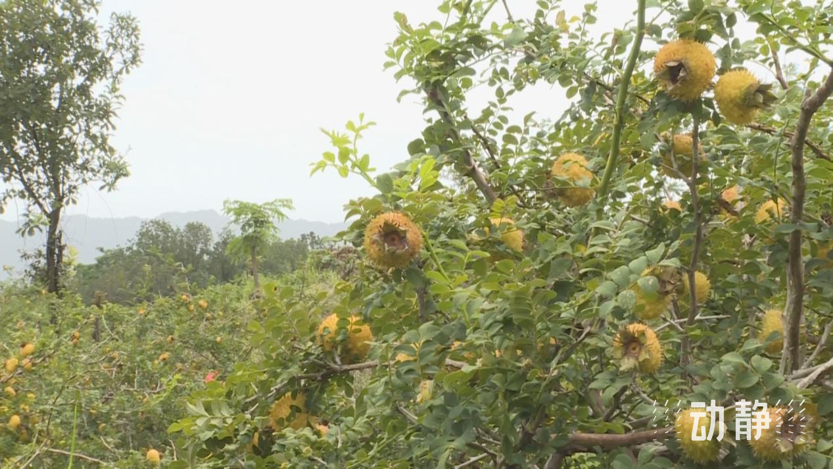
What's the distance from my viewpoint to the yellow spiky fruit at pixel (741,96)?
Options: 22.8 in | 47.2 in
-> 22.8 in
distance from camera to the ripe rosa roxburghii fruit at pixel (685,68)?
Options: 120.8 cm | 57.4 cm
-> 57.4 cm
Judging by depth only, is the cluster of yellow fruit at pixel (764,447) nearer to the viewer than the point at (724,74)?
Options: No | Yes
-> Yes
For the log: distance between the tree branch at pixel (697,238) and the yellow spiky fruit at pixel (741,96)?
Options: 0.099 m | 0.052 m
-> 0.099 m
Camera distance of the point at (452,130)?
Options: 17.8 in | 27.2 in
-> 27.2 in
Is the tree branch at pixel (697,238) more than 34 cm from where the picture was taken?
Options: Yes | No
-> Yes
